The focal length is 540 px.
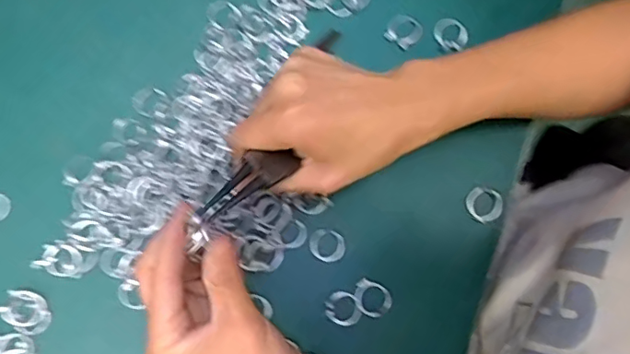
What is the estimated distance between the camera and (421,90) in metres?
0.31

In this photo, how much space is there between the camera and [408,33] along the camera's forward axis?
40.2 cm

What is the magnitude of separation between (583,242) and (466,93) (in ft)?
0.34

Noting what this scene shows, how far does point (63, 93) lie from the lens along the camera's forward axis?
0.39m

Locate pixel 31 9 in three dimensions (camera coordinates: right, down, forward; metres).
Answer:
(-0.210, -0.124, 0.404)

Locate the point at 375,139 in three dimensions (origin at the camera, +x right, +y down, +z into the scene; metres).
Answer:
(0.033, -0.021, 0.300)

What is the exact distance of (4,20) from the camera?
40.2 cm

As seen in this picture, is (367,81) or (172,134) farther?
(172,134)

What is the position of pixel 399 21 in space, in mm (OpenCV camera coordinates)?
(63, -115, 405)

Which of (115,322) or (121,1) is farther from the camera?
(121,1)

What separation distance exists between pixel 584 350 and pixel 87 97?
35.0 cm

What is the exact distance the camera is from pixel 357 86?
0.985 ft

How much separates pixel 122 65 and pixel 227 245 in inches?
7.83

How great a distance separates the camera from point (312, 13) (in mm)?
406

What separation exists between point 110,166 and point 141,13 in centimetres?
11.7

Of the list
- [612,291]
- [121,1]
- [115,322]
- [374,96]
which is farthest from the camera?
[121,1]

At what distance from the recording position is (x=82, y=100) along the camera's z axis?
39.3cm

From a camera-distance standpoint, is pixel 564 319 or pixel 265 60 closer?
pixel 564 319

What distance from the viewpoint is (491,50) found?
1.070 ft

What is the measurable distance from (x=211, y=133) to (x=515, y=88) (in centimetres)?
19.7

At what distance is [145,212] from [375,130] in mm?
171

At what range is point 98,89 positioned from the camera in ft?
1.29

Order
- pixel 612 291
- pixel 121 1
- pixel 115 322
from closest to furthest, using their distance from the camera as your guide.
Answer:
pixel 612 291, pixel 115 322, pixel 121 1
